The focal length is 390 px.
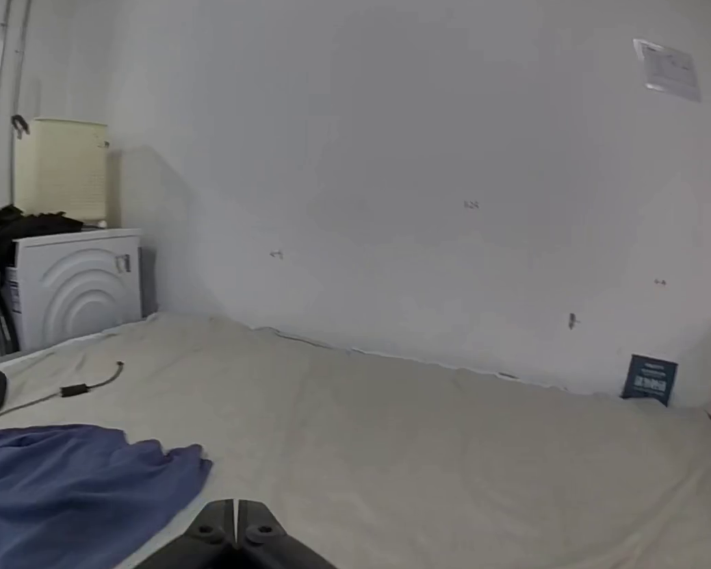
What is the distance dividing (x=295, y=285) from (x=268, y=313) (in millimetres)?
153

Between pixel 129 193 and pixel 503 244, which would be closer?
pixel 503 244

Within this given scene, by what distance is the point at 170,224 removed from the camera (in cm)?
151.5

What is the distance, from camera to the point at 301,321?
1.345m

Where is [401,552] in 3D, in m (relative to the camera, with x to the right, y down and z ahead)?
(0.073, 0.305, 0.386)

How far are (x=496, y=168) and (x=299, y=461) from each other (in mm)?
952

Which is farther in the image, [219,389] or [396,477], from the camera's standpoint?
[219,389]

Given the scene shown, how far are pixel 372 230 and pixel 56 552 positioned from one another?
3.728 ft

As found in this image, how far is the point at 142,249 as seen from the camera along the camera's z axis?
5.200 feet

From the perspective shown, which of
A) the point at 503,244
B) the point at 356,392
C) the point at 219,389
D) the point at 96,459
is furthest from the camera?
the point at 503,244

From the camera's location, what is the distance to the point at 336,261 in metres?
1.284

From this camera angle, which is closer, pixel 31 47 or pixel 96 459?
pixel 96 459

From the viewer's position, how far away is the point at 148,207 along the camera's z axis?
1548mm

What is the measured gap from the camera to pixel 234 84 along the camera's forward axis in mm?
1330

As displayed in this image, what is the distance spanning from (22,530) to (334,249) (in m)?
1.132

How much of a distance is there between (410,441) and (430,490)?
0.138m

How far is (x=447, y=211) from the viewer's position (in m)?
1.149

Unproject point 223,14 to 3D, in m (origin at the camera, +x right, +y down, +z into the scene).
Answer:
(-0.444, -1.123, 1.298)

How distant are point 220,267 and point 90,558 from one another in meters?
1.248

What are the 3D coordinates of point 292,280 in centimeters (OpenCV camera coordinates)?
(-21.7, -1.5, 134.1)

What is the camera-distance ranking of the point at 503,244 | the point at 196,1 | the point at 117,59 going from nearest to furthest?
the point at 503,244, the point at 196,1, the point at 117,59

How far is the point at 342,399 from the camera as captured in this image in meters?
0.790

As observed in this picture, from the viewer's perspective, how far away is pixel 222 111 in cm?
136.0
